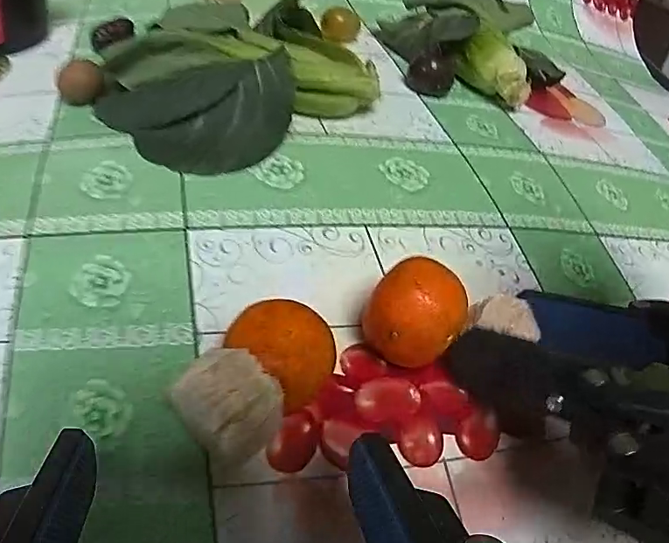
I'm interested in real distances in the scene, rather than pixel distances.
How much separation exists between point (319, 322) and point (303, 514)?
5.2cm

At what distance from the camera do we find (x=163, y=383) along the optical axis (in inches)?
5.77

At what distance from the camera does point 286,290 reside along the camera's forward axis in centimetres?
17.9

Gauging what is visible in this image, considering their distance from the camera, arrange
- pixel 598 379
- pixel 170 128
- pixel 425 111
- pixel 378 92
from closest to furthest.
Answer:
pixel 598 379 → pixel 170 128 → pixel 378 92 → pixel 425 111

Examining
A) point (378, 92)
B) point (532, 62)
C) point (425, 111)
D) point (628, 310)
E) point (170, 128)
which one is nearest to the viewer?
point (628, 310)

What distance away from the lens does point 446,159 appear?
0.256m

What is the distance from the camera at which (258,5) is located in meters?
0.346

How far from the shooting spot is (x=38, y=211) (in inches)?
7.07

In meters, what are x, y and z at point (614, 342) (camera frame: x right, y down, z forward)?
(0.093, 0.021, 0.159)

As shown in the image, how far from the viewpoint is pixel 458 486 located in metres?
0.146

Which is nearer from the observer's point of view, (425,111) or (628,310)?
(628,310)

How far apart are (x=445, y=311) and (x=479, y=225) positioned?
0.086m

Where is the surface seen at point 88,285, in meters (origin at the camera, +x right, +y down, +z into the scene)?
(-0.080, 0.004, 0.163)

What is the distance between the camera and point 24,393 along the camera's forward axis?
133mm

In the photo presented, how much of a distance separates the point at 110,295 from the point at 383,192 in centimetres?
11.9

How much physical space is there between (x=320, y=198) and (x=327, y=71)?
0.070 meters

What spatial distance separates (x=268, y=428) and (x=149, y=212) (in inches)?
4.08

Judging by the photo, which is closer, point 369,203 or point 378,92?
point 369,203

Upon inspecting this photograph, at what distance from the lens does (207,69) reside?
223 mm

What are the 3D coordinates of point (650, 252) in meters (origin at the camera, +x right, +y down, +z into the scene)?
(0.171, -0.013, 0.254)

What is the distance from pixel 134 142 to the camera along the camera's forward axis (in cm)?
21.5

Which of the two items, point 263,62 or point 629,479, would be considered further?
point 263,62

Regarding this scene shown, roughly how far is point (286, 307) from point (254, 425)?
0.118ft
